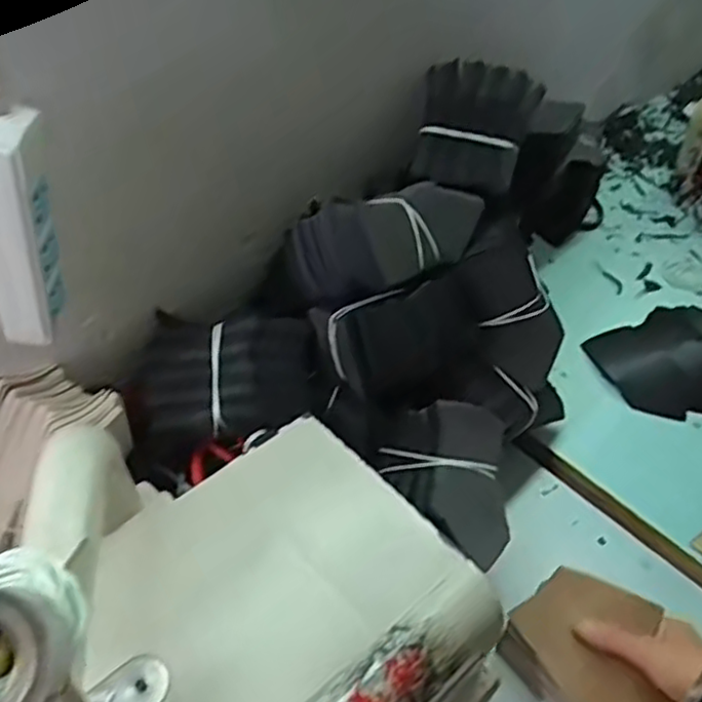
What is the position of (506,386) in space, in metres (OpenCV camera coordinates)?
(0.153, 0.035, 0.708)

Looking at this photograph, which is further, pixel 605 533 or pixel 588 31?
pixel 588 31

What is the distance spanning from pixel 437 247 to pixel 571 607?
32.3 centimetres

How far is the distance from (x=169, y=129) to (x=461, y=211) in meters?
0.436

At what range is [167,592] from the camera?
48.5 centimetres

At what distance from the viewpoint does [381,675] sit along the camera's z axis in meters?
0.452

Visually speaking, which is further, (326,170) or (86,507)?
(326,170)

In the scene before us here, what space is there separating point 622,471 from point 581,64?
755 millimetres

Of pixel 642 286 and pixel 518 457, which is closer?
pixel 518 457

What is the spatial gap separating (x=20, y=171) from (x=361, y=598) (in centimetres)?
35.2

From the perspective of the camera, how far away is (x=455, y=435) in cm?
61.3

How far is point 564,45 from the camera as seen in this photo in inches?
49.42

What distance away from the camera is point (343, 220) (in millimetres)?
619

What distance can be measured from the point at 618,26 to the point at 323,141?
0.607 m

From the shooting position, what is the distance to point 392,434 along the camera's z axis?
647 millimetres

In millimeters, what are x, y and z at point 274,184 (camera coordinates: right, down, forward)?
(-91, -197, 854)

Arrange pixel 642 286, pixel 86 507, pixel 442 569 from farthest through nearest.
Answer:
pixel 642 286 > pixel 442 569 > pixel 86 507

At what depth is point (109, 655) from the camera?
45.3cm

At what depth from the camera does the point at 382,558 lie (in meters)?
0.511

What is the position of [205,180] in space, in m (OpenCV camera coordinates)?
(-0.182, -0.215, 0.906)

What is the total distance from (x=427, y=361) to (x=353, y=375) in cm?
6.8

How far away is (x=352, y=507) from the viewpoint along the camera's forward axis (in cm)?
53.7

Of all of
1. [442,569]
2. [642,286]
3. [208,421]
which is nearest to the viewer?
[442,569]
